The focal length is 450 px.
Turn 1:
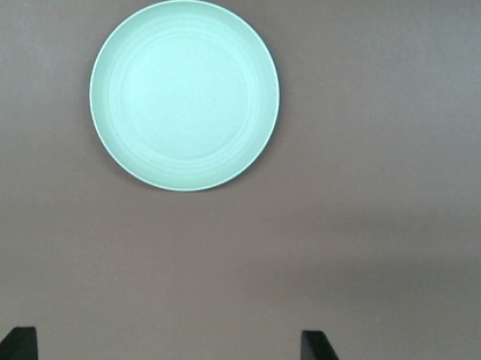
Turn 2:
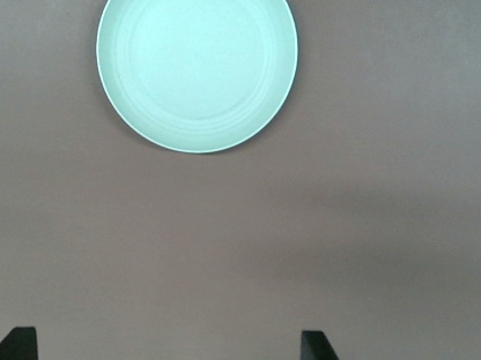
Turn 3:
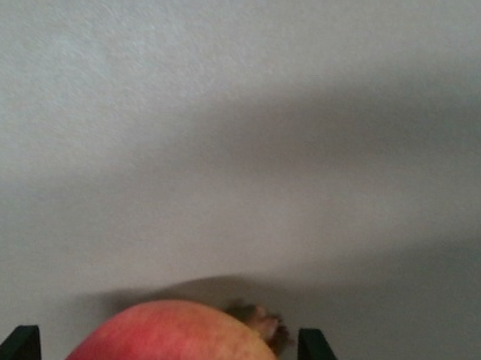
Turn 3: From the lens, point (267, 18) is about 145mm away.
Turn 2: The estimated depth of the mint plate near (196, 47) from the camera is 515mm.
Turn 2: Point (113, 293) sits 581mm from the camera.
